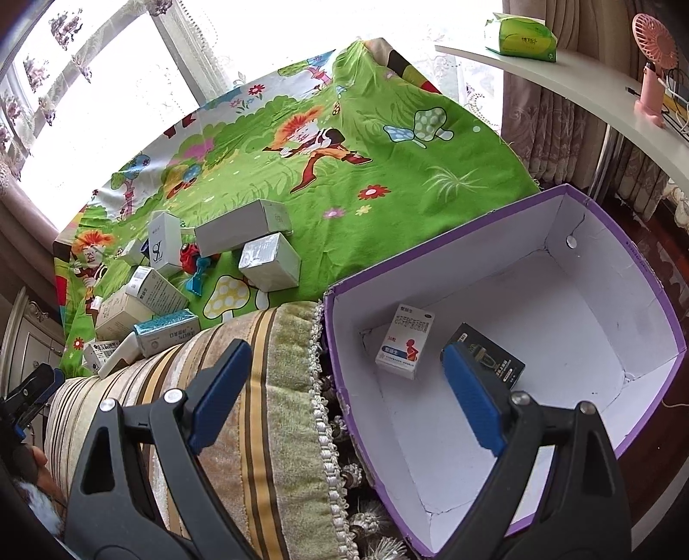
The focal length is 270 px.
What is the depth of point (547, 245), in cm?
28.9
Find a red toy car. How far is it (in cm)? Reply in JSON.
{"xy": [189, 254], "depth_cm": 28.7}
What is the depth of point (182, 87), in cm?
49.6
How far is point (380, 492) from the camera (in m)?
0.120
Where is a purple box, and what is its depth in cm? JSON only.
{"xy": [465, 232], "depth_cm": 22.6}
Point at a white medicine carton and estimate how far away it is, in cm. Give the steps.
Location: (405, 340)
Opposite edges: (385, 333), (424, 347)
Apparent size = √((424 − 385)² + (347 − 333)²) = 41 px
Actual size ≈ 4.1 cm
Depth = focal length × actual size / apparent size = 270 × 4.1 / 41 = 27.0 cm
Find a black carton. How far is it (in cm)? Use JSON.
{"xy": [495, 362], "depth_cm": 21.4}
